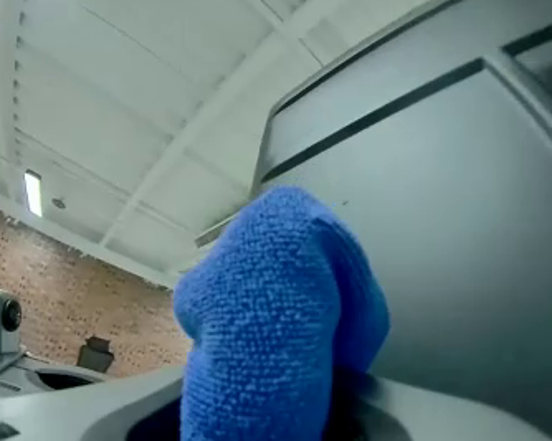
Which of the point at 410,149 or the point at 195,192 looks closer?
the point at 410,149

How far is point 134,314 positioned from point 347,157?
4270 millimetres

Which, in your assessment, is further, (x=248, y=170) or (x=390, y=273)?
(x=248, y=170)

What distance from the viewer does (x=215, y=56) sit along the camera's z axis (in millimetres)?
1397

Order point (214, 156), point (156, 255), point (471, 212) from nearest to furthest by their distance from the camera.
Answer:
point (471, 212) < point (214, 156) < point (156, 255)

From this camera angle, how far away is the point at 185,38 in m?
1.291

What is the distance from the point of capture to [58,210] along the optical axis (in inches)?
114.06

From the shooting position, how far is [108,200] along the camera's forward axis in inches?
105.26

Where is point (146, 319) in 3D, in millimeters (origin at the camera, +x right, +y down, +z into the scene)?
(-2089, 1610, 3544)

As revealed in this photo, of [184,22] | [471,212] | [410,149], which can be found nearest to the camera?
[471,212]

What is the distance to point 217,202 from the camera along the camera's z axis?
2638 millimetres

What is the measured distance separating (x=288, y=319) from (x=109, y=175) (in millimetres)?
2968

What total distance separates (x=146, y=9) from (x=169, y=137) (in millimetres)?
1015

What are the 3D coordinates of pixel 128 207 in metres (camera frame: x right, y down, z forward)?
(-1.755, -0.172, 2.673)

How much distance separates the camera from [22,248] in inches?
102.02

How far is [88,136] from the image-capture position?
190.7cm

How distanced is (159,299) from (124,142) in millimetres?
2835

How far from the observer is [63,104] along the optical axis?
1612 millimetres

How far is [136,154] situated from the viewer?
2.103 m

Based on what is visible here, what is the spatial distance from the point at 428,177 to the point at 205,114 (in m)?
1.788

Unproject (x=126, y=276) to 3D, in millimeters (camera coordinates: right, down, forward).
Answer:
(-2437, 912, 3594)

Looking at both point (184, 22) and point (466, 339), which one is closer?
point (466, 339)

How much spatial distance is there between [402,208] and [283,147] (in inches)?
6.85
